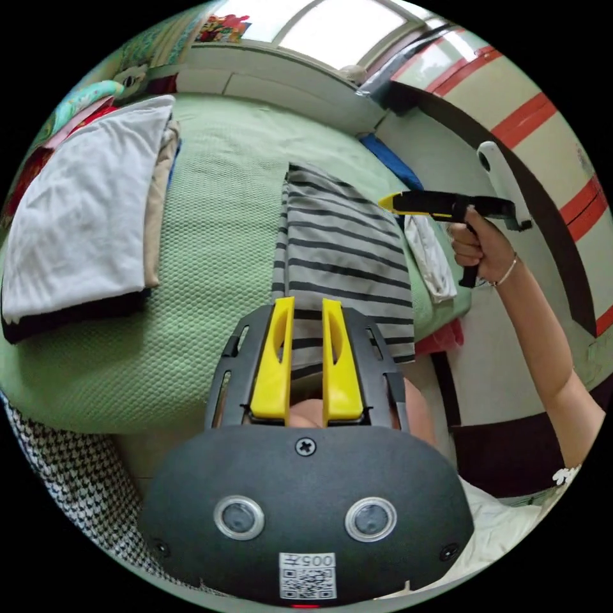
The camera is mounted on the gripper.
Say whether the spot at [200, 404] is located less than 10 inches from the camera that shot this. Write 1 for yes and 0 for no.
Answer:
1
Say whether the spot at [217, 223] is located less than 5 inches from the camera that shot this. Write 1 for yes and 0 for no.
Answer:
0
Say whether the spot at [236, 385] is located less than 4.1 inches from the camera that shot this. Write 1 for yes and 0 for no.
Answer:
1
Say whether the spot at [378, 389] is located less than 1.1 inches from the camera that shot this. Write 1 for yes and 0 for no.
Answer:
0
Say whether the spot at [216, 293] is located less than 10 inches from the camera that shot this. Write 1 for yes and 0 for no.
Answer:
1
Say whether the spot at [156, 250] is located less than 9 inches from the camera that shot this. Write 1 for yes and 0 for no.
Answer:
1
